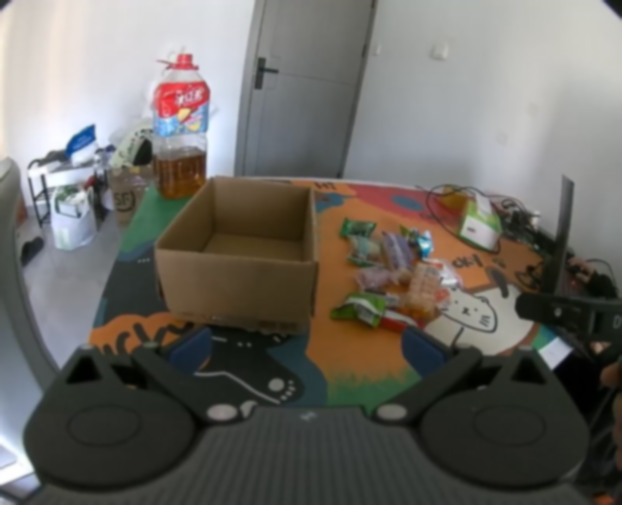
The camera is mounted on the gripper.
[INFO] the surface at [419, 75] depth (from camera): 1.28 meters
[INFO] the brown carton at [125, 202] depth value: 1.55 meters
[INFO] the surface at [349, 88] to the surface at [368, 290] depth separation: 1.51 meters
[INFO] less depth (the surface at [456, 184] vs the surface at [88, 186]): the surface at [456, 184]
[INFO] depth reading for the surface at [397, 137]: 1.57 meters
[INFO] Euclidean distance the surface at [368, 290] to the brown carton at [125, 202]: 1.75 meters
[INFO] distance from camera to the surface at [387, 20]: 1.41 meters
